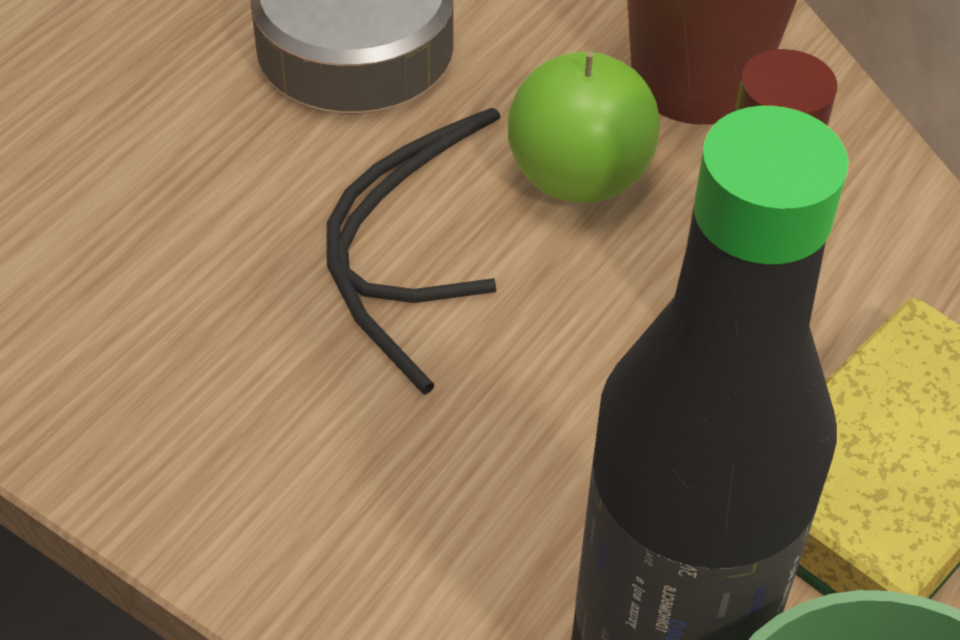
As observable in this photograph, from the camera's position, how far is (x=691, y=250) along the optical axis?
353 millimetres

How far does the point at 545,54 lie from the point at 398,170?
9.9 cm

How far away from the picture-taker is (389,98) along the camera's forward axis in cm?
66.5

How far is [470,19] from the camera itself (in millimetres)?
712

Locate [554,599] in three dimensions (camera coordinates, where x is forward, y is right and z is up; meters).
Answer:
(0.528, 0.025, -0.092)

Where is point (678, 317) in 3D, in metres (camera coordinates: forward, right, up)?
(0.368, 0.045, 0.001)

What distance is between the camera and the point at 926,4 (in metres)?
0.636

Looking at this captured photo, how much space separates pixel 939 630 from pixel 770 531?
2.37 inches

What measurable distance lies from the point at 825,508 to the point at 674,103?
0.696 feet

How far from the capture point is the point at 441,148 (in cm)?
65.4

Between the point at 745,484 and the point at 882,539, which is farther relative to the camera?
the point at 882,539

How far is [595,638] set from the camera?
462mm

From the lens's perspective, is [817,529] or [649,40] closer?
[817,529]

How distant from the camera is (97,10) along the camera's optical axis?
2.336ft

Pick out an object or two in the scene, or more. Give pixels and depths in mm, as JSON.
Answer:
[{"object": "bottle", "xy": [720, 403], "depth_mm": 370}]

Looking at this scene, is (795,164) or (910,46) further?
(910,46)

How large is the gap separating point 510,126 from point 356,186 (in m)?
0.067

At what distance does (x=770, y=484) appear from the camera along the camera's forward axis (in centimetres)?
38.3
